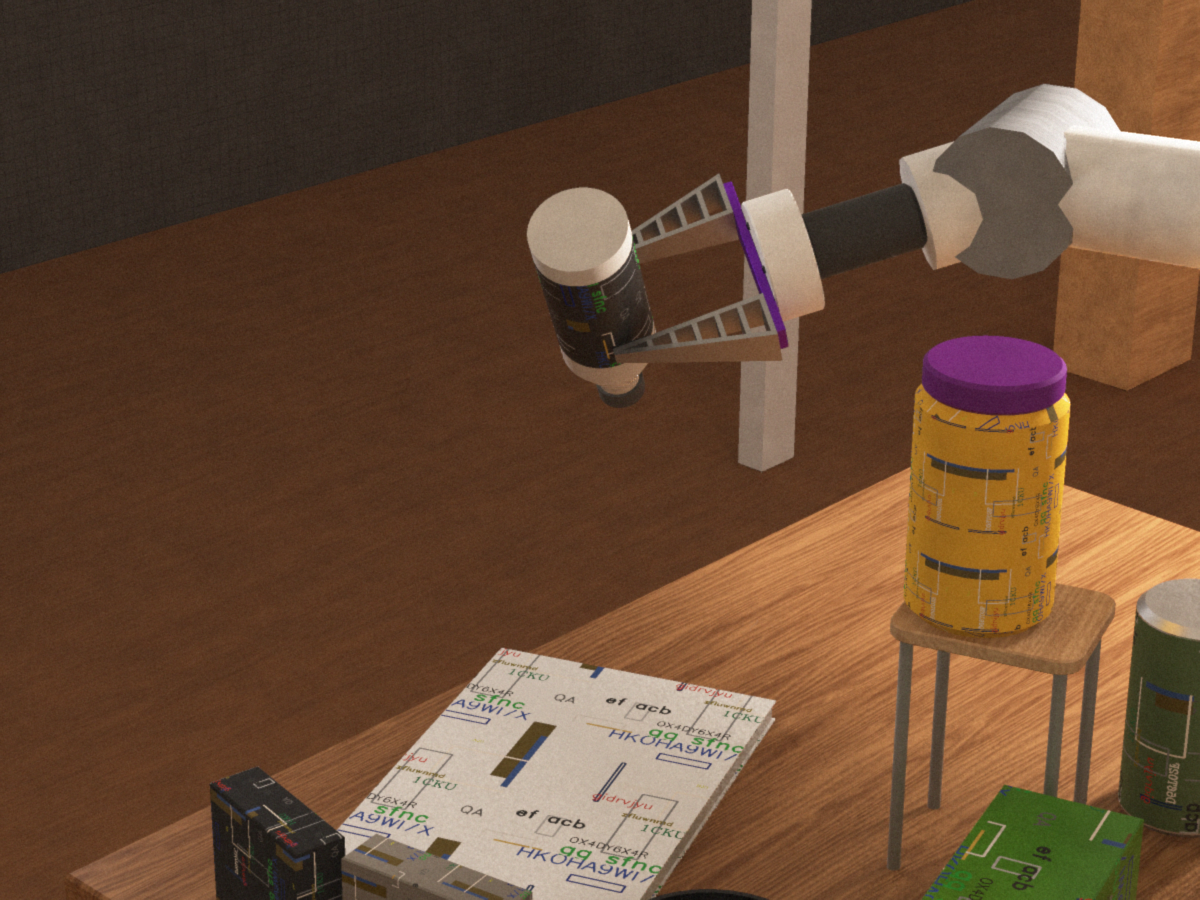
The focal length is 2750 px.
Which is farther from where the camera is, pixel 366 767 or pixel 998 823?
pixel 366 767

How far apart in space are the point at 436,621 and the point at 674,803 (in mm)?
2037

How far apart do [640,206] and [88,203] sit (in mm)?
978

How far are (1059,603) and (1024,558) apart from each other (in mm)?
65

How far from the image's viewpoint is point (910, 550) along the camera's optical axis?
1.341 m

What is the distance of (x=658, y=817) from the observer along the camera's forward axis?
1.425m

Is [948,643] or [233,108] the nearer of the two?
[948,643]

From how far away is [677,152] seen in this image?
523.2 centimetres

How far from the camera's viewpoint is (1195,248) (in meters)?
1.554

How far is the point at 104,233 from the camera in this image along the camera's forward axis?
4727 millimetres

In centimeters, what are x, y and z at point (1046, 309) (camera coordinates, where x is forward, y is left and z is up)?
(448.2, -72.7, 22.9)

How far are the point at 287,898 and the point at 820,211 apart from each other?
57.9 cm

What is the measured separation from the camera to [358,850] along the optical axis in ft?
4.227

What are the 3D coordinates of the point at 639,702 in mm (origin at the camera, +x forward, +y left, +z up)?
(1537, -22, -141)

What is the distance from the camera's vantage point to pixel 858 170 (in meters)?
5.140

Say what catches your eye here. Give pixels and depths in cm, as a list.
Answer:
- jar [986, 486]: 129.6 cm

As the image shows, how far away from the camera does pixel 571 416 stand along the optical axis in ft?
13.328

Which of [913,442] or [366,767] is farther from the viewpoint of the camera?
[366,767]
